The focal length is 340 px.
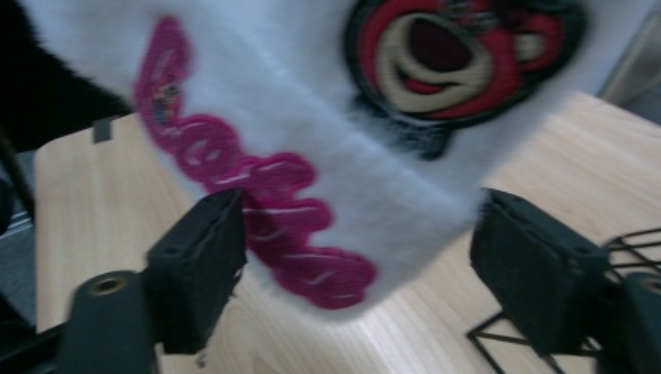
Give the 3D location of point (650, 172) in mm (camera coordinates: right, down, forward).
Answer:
(306, -15, 320)

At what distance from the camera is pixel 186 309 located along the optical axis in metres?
0.07

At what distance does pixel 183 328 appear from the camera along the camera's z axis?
0.224 feet

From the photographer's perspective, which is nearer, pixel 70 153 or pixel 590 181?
pixel 590 181

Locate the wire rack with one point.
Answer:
(532, 351)

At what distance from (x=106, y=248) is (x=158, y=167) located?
3.98 inches

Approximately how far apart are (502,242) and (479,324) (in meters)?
0.18

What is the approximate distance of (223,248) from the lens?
0.272ft

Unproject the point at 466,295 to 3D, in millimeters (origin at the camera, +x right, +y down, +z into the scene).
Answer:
(102, 79, 248)

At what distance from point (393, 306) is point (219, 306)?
0.19m

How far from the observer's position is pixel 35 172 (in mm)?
363

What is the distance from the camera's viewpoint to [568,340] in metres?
0.07

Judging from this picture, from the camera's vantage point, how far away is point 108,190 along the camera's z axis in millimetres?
338

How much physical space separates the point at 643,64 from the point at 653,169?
1.21 metres

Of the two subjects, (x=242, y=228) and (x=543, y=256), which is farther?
(x=242, y=228)

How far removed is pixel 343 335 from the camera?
0.764 ft

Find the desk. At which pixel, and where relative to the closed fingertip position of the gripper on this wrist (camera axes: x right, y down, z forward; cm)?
(80, 211), offset (-24.7, 1.4, 20.9)

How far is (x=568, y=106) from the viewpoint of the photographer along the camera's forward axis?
395 millimetres

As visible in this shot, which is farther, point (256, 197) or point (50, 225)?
point (50, 225)
